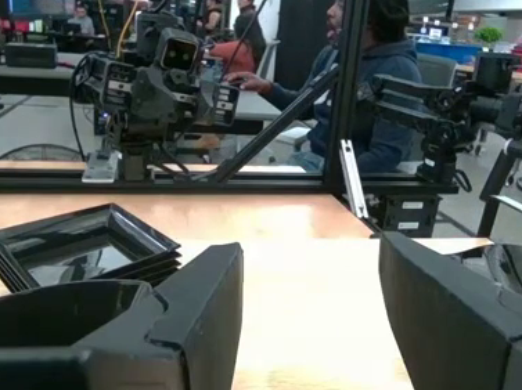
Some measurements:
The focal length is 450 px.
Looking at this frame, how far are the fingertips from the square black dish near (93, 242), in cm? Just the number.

14.8

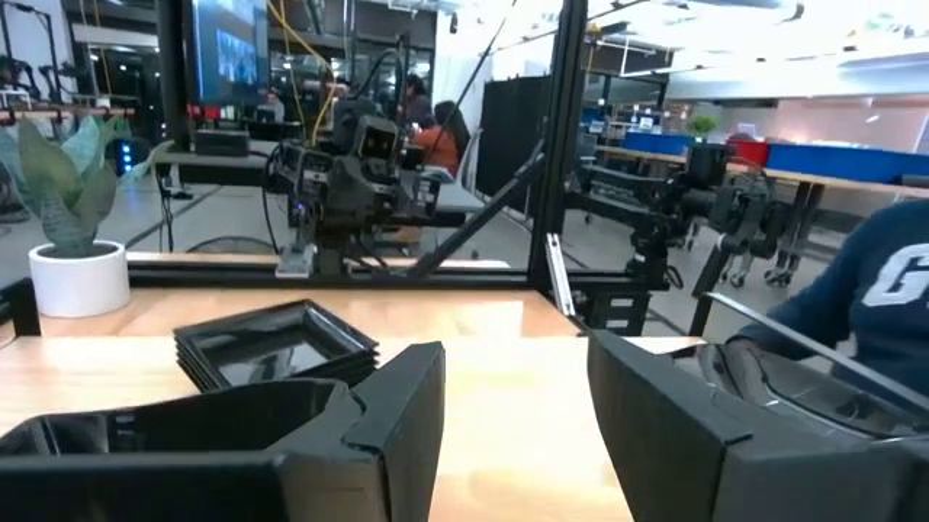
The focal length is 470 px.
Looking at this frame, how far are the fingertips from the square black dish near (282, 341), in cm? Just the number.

14.7

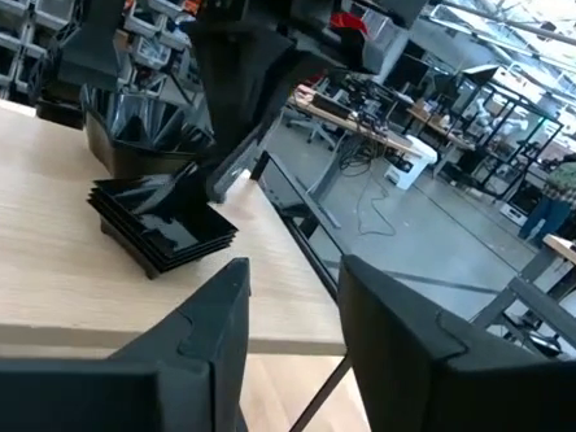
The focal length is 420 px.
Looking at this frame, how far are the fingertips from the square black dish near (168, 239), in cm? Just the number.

12.3

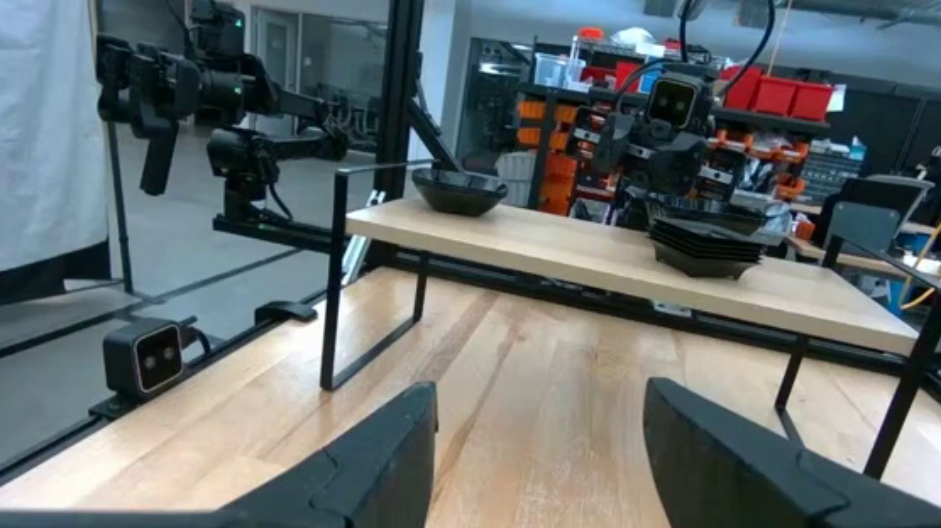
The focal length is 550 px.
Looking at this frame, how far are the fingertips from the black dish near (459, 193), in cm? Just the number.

37.9

